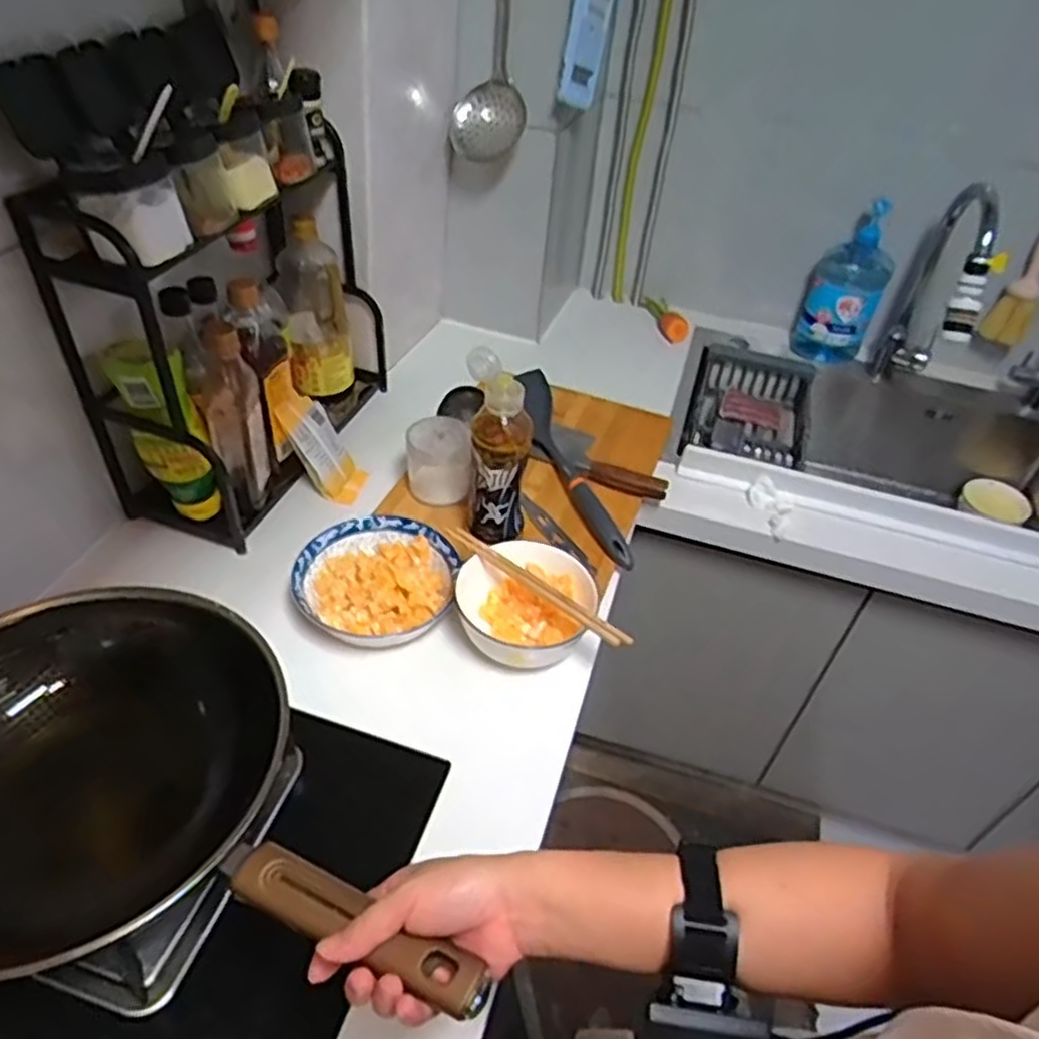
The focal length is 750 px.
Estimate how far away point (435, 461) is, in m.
0.914
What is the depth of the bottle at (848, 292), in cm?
127.2
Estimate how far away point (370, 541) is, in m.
0.817
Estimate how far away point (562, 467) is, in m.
0.978
